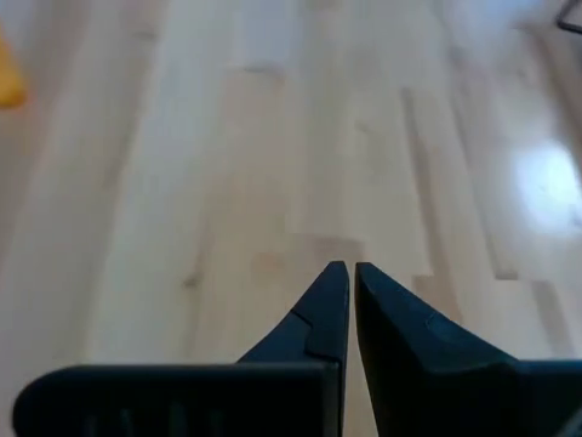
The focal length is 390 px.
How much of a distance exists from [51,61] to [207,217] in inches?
5.51

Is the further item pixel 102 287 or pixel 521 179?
pixel 521 179

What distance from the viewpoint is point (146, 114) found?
0.244m

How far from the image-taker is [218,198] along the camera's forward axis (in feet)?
0.744

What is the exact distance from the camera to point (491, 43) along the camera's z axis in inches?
14.10

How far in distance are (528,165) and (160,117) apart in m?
0.265

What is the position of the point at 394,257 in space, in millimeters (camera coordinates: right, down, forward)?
(61, 23, 230)

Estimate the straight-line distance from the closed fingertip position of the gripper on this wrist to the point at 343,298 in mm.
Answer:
27

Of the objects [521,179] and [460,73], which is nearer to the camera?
[521,179]

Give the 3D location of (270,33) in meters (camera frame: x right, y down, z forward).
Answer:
(-0.015, -0.140, 0.302)

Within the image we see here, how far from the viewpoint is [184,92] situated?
258 millimetres

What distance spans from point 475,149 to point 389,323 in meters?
0.258

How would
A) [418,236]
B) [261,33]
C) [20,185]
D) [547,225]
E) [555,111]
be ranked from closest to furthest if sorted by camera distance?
[20,185] → [418,236] → [547,225] → [261,33] → [555,111]

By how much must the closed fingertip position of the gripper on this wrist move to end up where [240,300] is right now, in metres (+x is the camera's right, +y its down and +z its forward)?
(-0.044, 0.022, 0.094)

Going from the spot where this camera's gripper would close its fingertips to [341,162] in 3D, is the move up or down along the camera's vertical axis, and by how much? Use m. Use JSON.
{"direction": "up", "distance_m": 0.056}

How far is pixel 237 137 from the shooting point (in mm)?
249

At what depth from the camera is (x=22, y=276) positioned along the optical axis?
0.189 metres

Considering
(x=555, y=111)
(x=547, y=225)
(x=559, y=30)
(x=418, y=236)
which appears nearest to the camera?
(x=418, y=236)

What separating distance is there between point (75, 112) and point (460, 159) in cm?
25.0

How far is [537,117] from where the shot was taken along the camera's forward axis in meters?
0.320

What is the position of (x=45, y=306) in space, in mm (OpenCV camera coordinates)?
(-109, 39, 185)

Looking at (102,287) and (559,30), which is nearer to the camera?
(102,287)

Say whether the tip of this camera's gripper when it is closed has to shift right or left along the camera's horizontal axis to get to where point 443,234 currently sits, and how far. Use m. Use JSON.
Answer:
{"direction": "right", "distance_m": 0.077}

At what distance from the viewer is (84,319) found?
185 mm

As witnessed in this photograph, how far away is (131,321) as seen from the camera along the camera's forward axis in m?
0.188

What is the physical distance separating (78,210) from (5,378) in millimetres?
80

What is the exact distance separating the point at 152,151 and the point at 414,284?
0.554 feet
